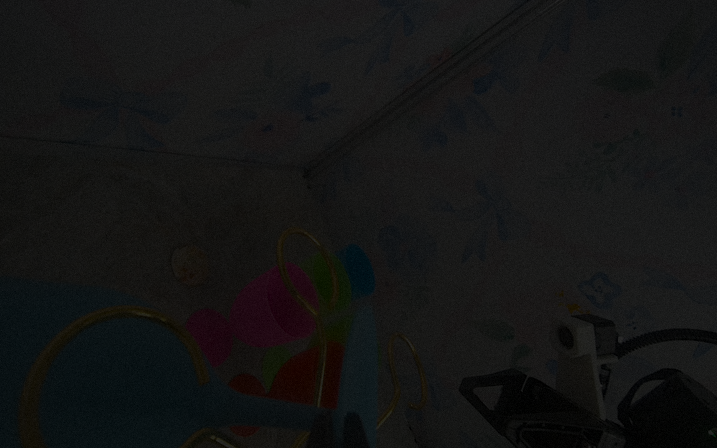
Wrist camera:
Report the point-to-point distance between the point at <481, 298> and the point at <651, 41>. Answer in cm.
51.2 centimetres
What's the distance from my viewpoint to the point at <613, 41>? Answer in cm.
63.9 centimetres
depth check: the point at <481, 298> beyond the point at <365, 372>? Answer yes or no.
yes
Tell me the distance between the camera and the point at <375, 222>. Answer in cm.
85.6 centimetres
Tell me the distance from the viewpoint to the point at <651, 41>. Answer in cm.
61.7 centimetres
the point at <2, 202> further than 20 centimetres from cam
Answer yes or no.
yes
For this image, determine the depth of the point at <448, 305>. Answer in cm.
78.9 centimetres
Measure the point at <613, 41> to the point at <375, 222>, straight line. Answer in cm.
54.6 centimetres
